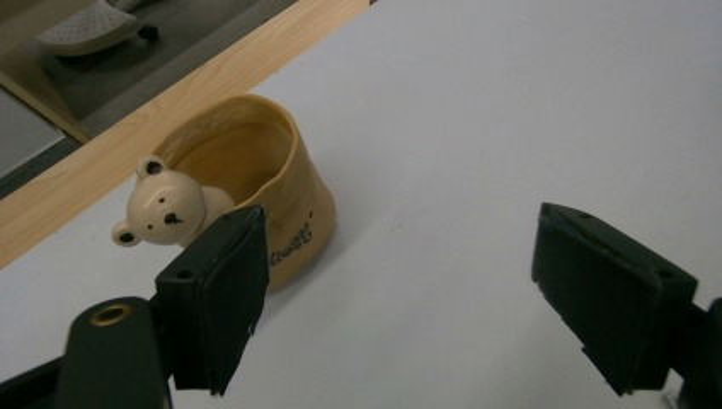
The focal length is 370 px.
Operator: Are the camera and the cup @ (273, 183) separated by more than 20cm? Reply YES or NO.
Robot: NO
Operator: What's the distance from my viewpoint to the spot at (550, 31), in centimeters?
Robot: 28.1
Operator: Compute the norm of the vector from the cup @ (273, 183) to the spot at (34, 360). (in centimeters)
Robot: 19.6
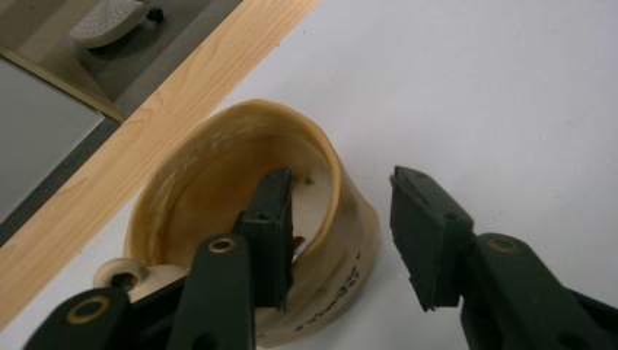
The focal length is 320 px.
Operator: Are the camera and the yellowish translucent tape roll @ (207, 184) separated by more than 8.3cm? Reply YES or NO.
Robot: YES
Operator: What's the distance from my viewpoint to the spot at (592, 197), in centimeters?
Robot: 13.3
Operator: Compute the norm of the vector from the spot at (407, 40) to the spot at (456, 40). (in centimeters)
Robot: 2.8
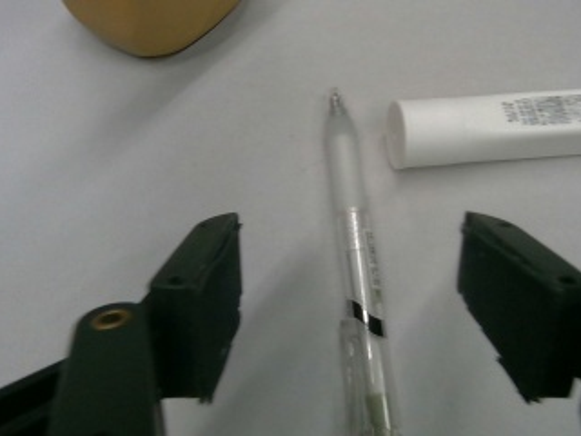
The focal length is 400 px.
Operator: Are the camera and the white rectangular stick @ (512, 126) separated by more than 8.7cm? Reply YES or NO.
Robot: YES
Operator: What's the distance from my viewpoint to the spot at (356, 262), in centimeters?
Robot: 13.8
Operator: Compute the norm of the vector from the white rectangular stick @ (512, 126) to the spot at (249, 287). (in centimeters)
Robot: 10.6
